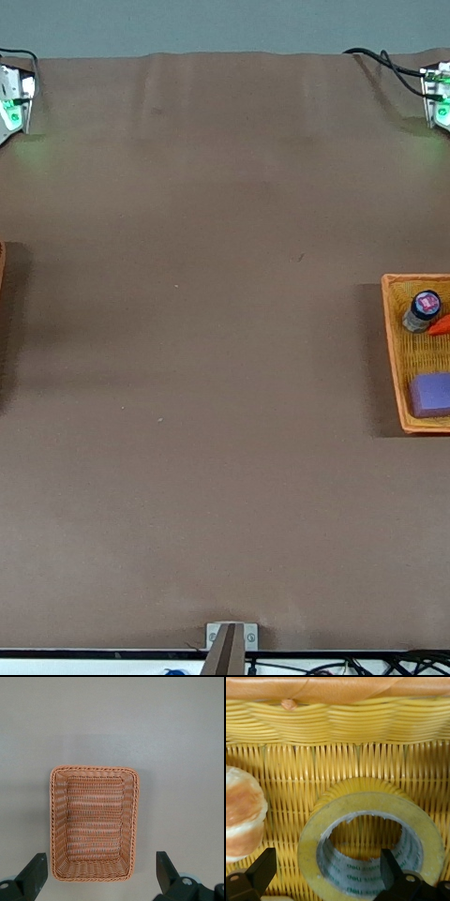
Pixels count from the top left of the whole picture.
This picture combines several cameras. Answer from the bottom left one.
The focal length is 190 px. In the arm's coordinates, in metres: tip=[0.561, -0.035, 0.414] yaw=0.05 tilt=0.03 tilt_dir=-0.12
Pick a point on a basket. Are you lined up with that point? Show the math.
Basket: at (94, 823)
Where the gripper would land: (105, 791)
Offset right in the image ≈ -0.035 m
Offset up in the image ≈ -0.102 m
Image right, in the arm's axes = (cos(yaw), sin(yaw)) = (cos(0.05), sin(0.05)) = (0.999, 0.050)
Image up, in the arm's axes = (-sin(yaw), cos(yaw)) = (-0.050, 0.999)
Move = offset right × image right + offset up × image up = -0.035 × (0.999, 0.050) + (-0.102) × (-0.050, 0.999) = (-0.030, -0.104) m
New position = tip + move = (0.561, -0.035) + (-0.030, -0.104) = (0.531, -0.139) m
Length of the move = √((-0.030)² + (-0.104)²) = 0.108 m
Lined up (within 0.02 m)? 0.108 ≥ 0.02, so no
